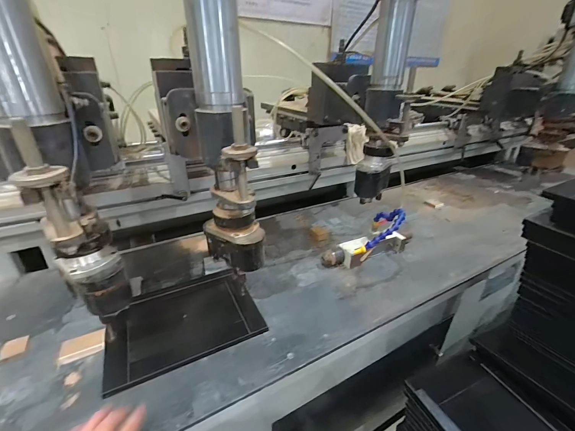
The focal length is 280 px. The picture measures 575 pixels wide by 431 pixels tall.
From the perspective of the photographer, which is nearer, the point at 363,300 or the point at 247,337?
the point at 247,337

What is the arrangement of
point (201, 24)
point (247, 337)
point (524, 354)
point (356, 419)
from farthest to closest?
point (356, 419) > point (524, 354) > point (247, 337) > point (201, 24)

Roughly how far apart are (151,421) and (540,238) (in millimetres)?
724

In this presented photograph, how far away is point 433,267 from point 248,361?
1.775ft

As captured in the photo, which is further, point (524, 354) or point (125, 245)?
point (125, 245)

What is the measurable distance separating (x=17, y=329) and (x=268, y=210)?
714 millimetres

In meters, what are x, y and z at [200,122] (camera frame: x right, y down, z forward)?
(-0.149, -0.158, 0.473)

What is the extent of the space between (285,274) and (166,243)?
0.389 metres

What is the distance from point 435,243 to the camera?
832 mm

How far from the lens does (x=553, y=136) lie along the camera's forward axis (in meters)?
1.159

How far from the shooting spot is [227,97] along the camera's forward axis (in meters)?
0.460

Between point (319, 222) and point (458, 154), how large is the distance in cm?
79.7

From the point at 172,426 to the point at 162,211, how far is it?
1.788ft

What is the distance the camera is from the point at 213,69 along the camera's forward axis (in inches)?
17.16

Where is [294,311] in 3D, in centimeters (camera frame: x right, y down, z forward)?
(1.4, 20.8, 59.8)

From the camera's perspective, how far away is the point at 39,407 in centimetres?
42.8

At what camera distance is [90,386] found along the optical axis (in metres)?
0.456

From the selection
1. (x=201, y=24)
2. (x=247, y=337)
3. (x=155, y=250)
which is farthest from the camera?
(x=155, y=250)

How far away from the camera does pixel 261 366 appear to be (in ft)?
1.615

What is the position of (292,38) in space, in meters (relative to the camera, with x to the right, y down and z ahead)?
(0.035, -1.190, 1.856)

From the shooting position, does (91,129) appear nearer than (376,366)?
Yes

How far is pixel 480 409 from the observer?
0.575 meters

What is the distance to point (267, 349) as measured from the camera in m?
0.524
